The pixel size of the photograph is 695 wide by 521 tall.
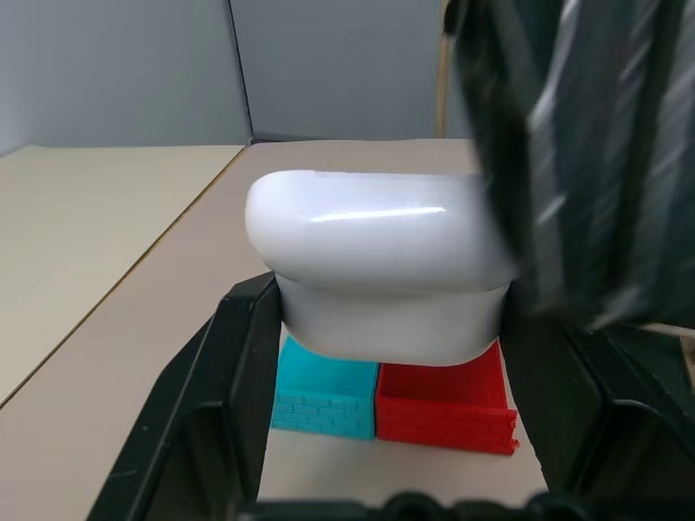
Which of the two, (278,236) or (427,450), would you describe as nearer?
(278,236)

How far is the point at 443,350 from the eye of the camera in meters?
0.088

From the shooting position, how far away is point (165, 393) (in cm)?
6.2

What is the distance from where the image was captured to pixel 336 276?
72 mm

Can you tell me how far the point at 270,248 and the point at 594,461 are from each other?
0.060 metres

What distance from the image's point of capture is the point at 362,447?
23.6 cm

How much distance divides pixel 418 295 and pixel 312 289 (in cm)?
2.1

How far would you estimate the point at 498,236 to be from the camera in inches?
2.54

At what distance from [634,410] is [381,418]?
0.190 m

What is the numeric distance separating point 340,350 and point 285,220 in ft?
0.113

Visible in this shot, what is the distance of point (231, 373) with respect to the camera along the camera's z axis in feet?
0.208

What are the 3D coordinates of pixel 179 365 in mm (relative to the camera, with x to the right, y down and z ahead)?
(-26, 16, 65)

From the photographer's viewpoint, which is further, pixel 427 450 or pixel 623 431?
pixel 427 450

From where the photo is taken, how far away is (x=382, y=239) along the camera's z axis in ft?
0.222

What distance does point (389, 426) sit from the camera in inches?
9.27

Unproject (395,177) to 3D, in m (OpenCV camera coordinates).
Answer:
(0.008, -0.014, 0.073)

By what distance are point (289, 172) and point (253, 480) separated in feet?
0.174

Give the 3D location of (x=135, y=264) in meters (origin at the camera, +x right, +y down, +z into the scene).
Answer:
(-0.216, 0.003, 0.430)

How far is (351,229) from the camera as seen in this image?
0.226 feet

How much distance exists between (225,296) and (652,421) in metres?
0.070
